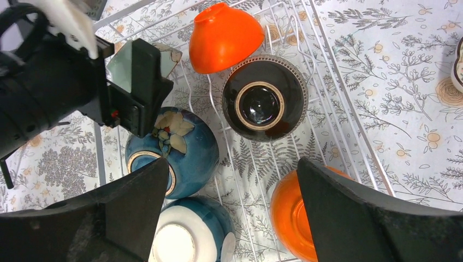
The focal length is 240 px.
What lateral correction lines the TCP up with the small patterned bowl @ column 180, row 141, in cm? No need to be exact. 6 cm to the left
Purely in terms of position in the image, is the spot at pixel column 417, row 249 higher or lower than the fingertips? Lower
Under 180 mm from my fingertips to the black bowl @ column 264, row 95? Yes
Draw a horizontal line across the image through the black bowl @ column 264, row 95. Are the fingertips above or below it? Below
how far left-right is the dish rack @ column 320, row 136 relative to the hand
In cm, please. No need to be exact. 12 cm to the right
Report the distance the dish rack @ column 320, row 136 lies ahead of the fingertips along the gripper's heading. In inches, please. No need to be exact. About 5 in
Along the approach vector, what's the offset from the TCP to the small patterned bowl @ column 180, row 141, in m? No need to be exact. About 0.08 m
